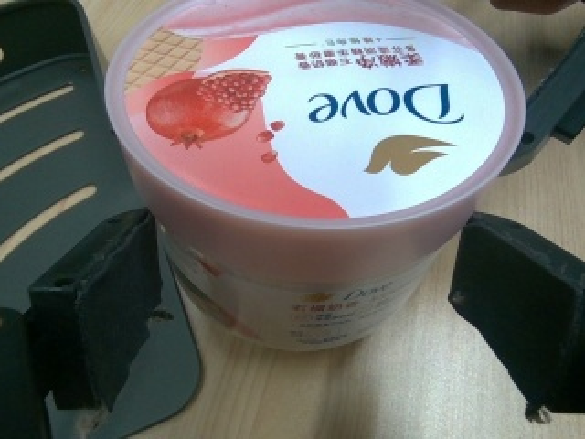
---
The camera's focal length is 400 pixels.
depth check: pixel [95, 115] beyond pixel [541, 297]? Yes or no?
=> yes
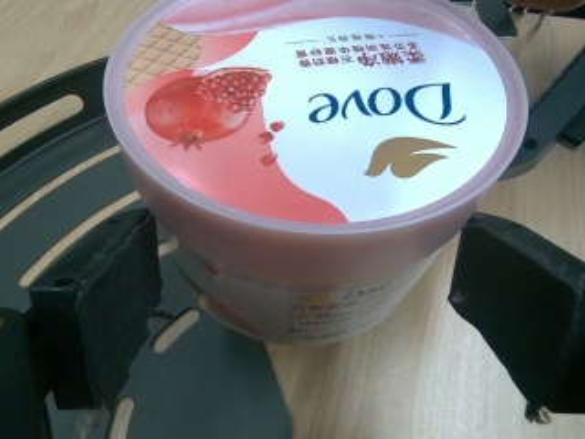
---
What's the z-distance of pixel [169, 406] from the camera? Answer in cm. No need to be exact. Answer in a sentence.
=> The scene depth at pixel [169, 406] is 16 cm.
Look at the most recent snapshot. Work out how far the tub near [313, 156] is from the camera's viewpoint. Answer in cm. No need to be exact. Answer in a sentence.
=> The estimated depth of the tub near [313, 156] from the camera is 7 cm.
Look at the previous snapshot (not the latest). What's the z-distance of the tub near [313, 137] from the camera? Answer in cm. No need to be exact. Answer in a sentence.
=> The tub near [313, 137] has a depth from the camera of 7 cm.
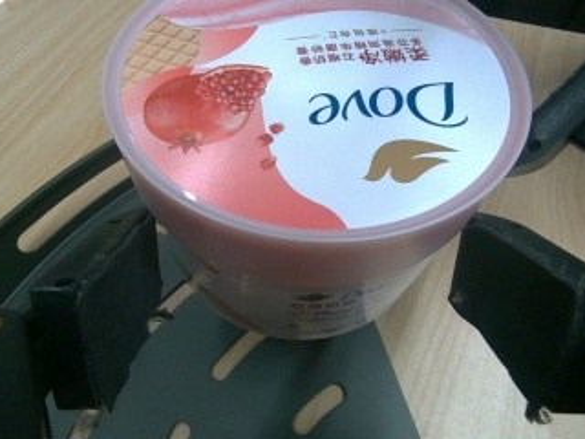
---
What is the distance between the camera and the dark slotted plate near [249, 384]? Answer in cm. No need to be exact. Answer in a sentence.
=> The range from the camera to the dark slotted plate near [249, 384] is 17 cm.
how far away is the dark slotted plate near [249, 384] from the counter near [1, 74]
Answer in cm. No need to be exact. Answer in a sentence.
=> The counter near [1, 74] and the dark slotted plate near [249, 384] are 29 cm apart.
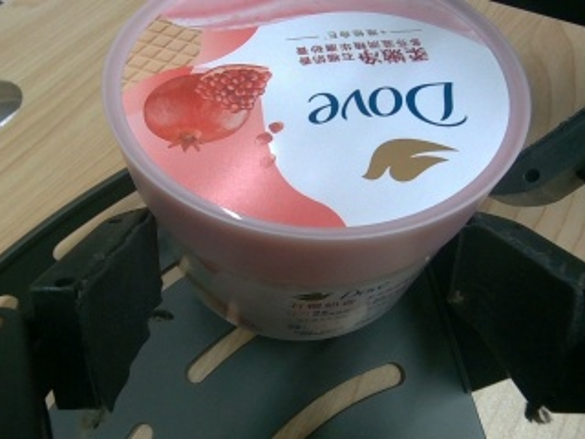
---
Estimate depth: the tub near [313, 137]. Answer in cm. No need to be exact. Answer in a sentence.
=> The scene depth at the tub near [313, 137] is 7 cm.
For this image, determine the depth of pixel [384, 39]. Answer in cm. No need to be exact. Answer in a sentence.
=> The camera sees pixel [384, 39] at a depth of 9 cm.
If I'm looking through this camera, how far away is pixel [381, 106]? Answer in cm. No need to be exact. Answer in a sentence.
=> Pixel [381, 106] has a depth from the camera of 8 cm.
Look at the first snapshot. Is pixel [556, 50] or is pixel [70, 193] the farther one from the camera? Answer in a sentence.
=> Looking at pixel [556, 50] and pixel [70, 193], the one further back is pixel [556, 50].
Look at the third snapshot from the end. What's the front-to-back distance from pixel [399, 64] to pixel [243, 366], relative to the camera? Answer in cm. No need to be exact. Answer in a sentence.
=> Pixel [243, 366] sits deeper in the scene than pixel [399, 64], by 8 cm.
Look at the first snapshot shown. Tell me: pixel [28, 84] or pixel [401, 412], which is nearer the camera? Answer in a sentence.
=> For pixel [28, 84] versus pixel [401, 412], closer to the camera is pixel [401, 412].
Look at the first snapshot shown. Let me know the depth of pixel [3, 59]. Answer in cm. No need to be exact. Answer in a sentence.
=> Pixel [3, 59] is at a depth of 22 cm.
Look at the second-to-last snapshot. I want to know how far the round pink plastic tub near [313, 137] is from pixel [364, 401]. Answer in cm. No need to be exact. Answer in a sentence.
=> Pixel [364, 401] lies at a distance from the round pink plastic tub near [313, 137] of about 13 cm.
